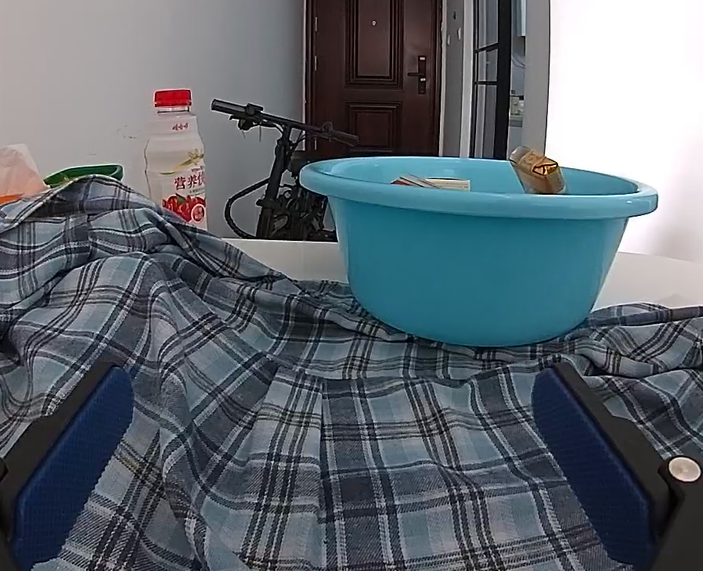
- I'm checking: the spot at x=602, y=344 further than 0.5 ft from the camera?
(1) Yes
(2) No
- 1
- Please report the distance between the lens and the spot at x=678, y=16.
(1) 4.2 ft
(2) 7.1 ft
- 1
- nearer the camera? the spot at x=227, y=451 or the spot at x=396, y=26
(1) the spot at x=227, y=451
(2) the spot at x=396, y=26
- 1
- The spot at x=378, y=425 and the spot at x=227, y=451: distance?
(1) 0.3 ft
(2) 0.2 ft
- 1
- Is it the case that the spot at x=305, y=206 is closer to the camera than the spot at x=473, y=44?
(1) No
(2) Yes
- 2
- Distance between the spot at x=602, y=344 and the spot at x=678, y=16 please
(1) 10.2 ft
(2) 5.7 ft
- 2
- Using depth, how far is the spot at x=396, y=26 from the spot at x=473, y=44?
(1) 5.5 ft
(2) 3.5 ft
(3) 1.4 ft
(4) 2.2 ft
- 2
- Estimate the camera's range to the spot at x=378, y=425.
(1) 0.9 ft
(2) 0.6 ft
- 1
